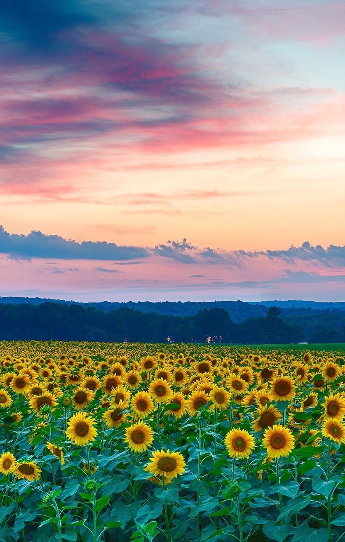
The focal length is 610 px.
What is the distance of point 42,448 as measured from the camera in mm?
8797

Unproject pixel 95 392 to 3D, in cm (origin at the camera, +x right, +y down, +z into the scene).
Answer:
(-136, 214, 1082)

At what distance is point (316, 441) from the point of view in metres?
8.09

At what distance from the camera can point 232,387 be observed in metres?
10.3

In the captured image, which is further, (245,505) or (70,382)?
(70,382)

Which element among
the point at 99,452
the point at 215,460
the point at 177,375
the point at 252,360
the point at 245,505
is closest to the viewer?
the point at 245,505

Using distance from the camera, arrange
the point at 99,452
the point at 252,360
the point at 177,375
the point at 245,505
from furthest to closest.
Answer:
the point at 252,360 → the point at 177,375 → the point at 99,452 → the point at 245,505

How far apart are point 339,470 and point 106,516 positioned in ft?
10.1

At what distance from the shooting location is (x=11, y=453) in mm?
8949

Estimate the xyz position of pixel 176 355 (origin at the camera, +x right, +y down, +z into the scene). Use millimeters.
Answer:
(185, 4178, 30159)

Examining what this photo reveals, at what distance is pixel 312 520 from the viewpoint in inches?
297

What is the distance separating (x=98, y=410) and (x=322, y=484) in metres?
4.38

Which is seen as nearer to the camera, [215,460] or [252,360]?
[215,460]

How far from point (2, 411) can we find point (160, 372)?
311 cm

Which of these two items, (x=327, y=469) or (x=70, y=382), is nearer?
(x=327, y=469)

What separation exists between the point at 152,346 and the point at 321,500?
42.9 m

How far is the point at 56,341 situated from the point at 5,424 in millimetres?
48969

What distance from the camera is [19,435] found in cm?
965

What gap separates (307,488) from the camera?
27.2 feet

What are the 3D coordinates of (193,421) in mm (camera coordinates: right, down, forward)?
(320, 2331, 9496)

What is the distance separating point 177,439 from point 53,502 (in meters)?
2.41

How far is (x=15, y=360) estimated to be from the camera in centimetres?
1970

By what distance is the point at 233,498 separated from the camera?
662cm
